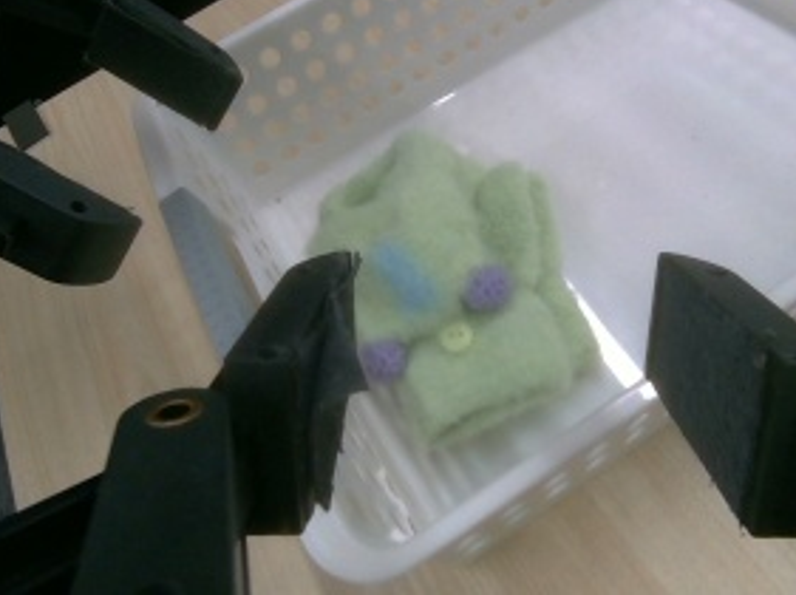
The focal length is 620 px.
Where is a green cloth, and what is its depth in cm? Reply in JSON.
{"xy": [437, 216], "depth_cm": 20.7}
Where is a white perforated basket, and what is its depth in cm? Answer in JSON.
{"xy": [763, 89], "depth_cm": 27.8}
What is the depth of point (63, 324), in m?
0.30
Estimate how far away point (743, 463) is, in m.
0.07
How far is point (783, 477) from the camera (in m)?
0.07
